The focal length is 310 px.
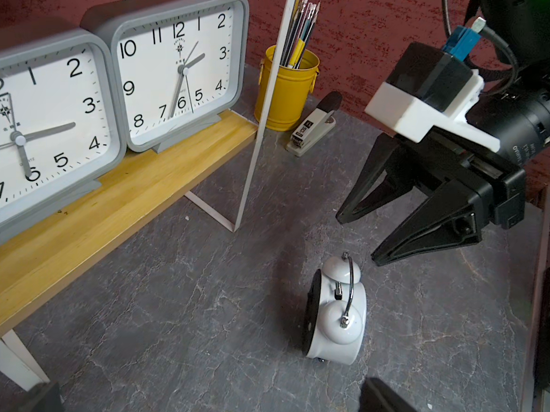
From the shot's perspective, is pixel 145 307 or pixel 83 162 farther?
pixel 145 307

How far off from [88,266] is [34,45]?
0.135 metres

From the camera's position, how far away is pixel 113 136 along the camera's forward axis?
23.6 centimetres

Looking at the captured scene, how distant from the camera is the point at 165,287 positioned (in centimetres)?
36.6

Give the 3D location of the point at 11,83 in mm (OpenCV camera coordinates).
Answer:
(-154, -68, 158)

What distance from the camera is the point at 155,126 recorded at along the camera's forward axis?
0.904ft

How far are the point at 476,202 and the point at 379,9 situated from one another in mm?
560

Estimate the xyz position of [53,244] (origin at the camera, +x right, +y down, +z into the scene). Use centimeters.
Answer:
(-15.5, 2.5, 19.3)

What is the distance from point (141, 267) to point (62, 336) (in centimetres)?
11.3

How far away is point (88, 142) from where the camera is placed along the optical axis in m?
0.221

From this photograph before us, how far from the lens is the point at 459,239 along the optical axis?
0.947 ft

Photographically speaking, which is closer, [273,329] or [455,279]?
[273,329]

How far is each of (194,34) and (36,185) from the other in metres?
0.175

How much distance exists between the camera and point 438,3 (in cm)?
64.4

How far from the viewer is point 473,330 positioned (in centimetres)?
45.2

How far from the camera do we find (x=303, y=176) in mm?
569

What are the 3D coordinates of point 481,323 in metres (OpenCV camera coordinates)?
(0.253, 0.141, 0.463)

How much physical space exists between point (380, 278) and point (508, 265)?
21.1 cm

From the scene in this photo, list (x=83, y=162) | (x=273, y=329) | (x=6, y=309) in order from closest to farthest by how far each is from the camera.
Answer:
(x=6, y=309) → (x=83, y=162) → (x=273, y=329)

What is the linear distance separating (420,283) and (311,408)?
235mm

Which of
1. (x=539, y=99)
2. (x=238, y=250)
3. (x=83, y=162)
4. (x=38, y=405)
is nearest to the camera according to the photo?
(x=38, y=405)

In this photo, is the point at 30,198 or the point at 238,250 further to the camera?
the point at 238,250

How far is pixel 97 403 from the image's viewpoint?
0.269 m
